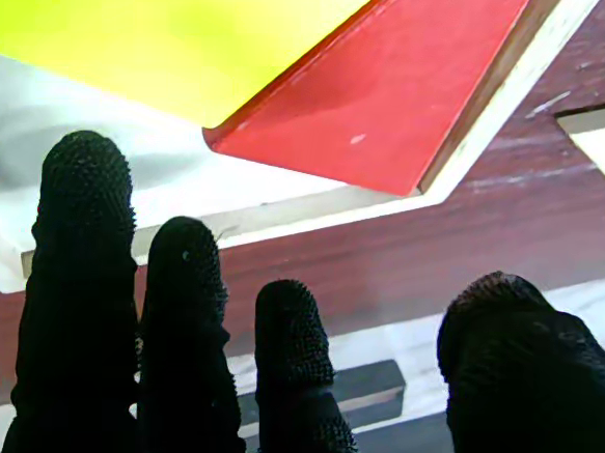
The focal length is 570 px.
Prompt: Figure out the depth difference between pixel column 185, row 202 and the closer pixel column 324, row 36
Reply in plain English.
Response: Roughly 6.6 centimetres farther from the camera.

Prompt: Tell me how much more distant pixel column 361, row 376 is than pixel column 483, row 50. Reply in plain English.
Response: 38.2 centimetres.

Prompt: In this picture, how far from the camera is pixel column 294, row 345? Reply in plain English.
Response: The camera is 12.9 centimetres from pixel column 294, row 345.

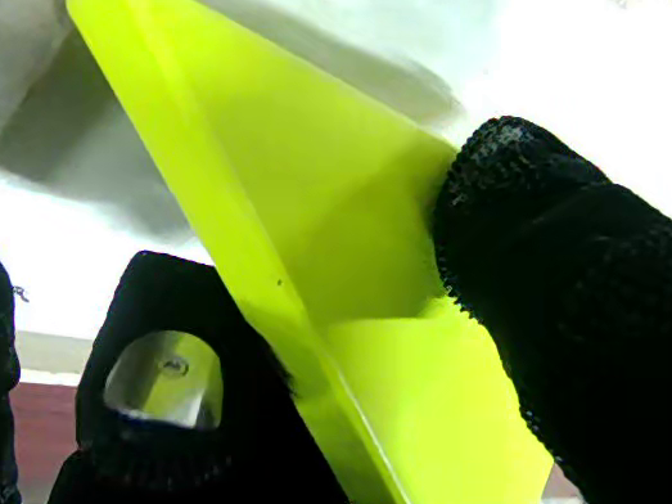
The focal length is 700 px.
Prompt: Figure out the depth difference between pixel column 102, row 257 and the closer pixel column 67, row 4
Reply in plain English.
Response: Roughly 6.8 centimetres farther from the camera.

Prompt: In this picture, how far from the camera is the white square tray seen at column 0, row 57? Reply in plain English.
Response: The camera is 7.1 centimetres from the white square tray seen at column 0, row 57.

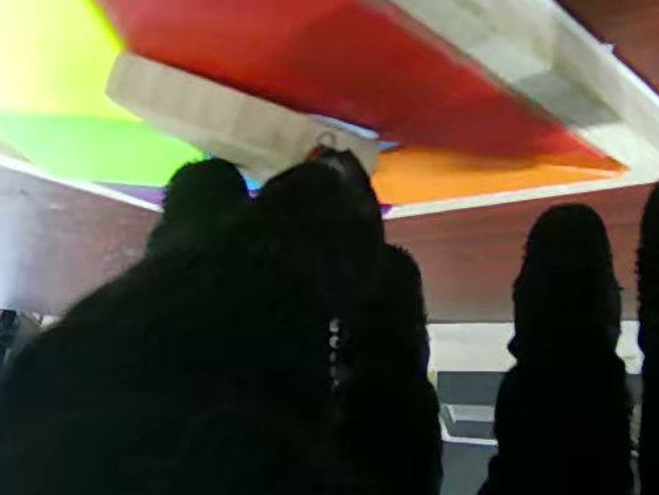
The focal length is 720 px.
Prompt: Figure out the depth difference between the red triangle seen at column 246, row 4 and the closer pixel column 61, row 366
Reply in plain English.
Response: Roughly 3.4 centimetres farther from the camera.

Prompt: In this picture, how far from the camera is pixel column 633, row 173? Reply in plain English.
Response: The camera is 14.8 centimetres from pixel column 633, row 173.

